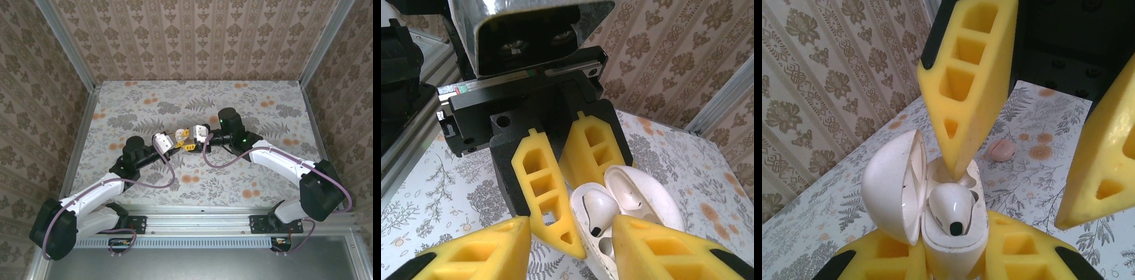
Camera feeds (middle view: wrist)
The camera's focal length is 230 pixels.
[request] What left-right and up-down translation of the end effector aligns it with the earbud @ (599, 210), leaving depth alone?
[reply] Right by 12 mm, up by 4 mm.
